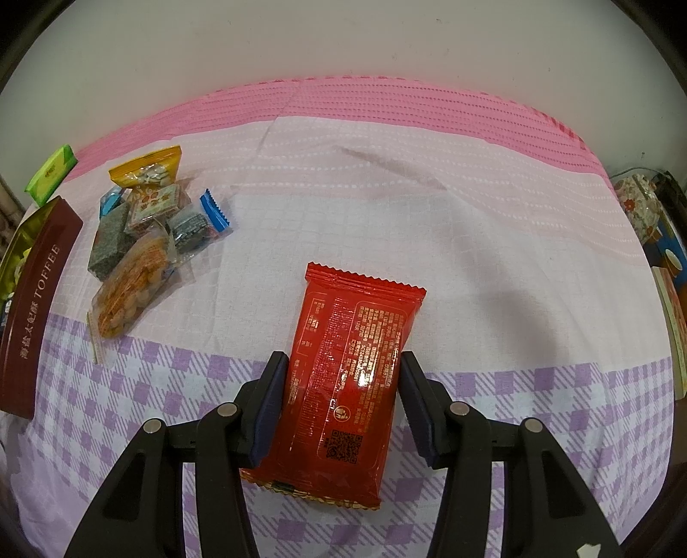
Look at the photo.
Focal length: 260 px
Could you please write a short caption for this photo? A black gripper reaches around a shiny red packet on a table with a checked cloth.
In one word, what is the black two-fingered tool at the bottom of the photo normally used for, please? Gripping
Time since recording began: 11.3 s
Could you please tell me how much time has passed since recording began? 11.3 seconds have passed since recording began.
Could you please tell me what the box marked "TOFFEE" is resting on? The box marked "TOFFEE" is resting on the tablecloth.
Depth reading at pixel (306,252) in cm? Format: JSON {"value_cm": 15.4}
